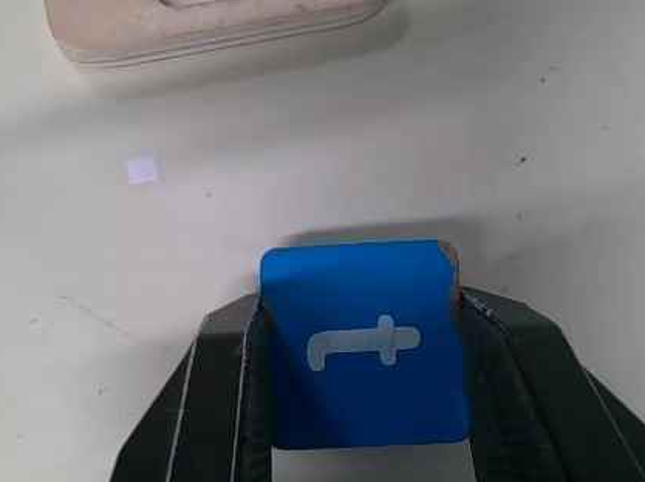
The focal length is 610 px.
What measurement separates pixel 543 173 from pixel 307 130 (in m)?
0.050

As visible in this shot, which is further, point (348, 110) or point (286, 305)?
point (348, 110)

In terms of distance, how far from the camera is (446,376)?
92 mm

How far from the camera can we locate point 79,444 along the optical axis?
110mm

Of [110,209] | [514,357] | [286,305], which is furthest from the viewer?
[110,209]

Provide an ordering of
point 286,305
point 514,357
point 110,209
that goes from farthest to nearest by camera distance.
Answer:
1. point 110,209
2. point 286,305
3. point 514,357

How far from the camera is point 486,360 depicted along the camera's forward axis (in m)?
0.080

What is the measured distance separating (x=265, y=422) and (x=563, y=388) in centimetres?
3.7

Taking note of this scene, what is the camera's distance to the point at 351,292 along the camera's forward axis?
93 millimetres

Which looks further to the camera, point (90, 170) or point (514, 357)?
point (90, 170)

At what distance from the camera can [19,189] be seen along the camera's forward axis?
11.8cm

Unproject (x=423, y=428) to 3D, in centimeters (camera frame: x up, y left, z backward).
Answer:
(-2.9, -1.5, -9.1)

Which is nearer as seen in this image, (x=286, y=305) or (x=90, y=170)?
(x=286, y=305)

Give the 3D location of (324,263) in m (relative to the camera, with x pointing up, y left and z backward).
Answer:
(-0.004, 0.000, -0.094)

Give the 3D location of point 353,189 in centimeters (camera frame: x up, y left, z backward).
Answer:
(1.0, -0.6, -12.3)

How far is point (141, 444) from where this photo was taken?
64 millimetres

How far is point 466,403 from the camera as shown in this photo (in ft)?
0.299

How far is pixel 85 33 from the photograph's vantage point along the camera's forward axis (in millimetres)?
112

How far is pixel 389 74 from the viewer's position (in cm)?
12.6

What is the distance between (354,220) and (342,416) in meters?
0.044

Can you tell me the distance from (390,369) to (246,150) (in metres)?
0.054

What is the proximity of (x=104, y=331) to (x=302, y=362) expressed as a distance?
0.045 meters

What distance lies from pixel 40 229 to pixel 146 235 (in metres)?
0.021
